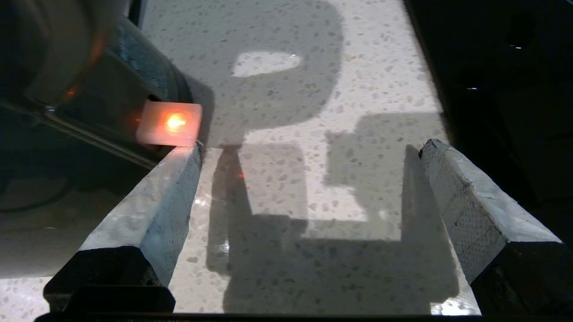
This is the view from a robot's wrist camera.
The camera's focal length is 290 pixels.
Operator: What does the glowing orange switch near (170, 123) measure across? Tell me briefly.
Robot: 2.2 cm, roughly.
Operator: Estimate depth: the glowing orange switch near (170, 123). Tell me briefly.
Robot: About 11.1 cm from the camera.
